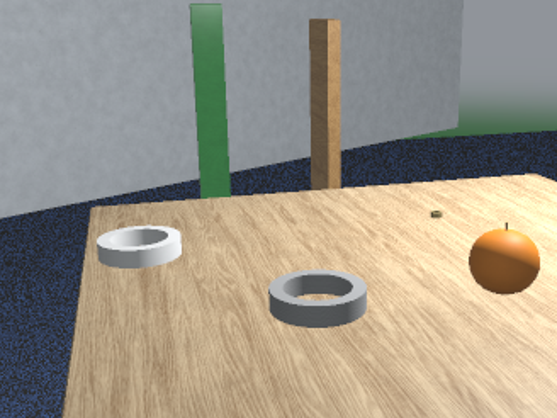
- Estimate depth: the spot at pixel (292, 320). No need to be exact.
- 72 centimetres.
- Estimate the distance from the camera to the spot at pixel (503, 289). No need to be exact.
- 76 centimetres.
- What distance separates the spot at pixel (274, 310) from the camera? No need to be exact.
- 74 centimetres.
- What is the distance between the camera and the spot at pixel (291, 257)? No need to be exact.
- 93 centimetres.
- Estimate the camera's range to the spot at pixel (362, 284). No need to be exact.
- 76 centimetres.
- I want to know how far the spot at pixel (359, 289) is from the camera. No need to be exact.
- 75 centimetres.
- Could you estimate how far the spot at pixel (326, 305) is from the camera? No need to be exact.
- 71 centimetres.
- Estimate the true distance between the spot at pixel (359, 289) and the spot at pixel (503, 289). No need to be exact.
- 16 centimetres.
